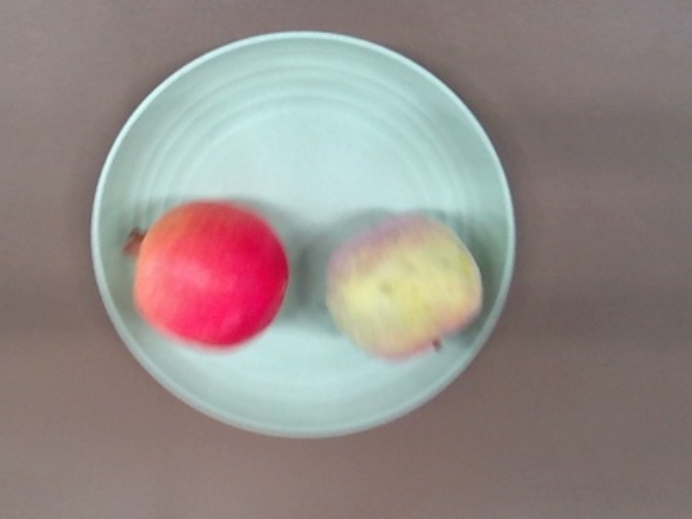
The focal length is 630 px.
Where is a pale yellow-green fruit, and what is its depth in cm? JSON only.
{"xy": [405, 281], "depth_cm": 30.3}
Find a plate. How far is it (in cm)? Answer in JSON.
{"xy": [325, 133], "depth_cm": 34.0}
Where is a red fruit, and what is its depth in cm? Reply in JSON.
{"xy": [212, 273], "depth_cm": 30.2}
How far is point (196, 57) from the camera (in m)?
0.33
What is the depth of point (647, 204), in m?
0.35
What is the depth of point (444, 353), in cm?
37.5
